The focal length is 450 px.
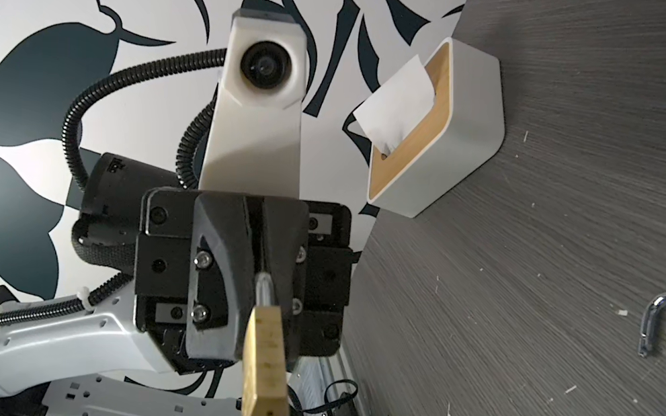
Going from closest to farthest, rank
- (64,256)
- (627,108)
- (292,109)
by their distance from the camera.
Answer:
(292,109) → (627,108) → (64,256)

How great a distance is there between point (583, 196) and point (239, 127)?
0.27 meters

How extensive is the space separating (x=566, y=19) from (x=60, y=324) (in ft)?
1.64

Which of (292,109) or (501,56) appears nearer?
(292,109)

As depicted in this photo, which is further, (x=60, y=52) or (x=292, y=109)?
(x=60, y=52)

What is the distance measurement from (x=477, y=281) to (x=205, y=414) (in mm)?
293

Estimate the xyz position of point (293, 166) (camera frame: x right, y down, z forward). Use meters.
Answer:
(-0.021, -0.019, 0.211)

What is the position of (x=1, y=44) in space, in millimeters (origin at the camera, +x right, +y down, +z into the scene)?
(-476, -220, 579)

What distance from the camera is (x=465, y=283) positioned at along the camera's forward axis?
45.5 centimetres

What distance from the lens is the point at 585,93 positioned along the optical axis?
384 mm

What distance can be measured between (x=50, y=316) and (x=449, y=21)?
25.44 inches

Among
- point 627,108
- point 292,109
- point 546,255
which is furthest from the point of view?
point 546,255

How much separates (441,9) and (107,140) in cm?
54.4

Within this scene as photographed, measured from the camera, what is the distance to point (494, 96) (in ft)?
1.57

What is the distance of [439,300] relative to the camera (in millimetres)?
485

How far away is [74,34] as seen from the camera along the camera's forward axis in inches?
23.52

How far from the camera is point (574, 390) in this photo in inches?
12.51

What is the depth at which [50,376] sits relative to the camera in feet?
1.14

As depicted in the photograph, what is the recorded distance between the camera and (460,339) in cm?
43.9

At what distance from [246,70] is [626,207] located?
268 millimetres

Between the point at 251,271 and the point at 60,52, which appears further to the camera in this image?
the point at 60,52

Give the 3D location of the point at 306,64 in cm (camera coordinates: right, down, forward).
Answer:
(-1.3, -5.6, 18.6)

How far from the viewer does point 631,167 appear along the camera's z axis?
12.91 inches
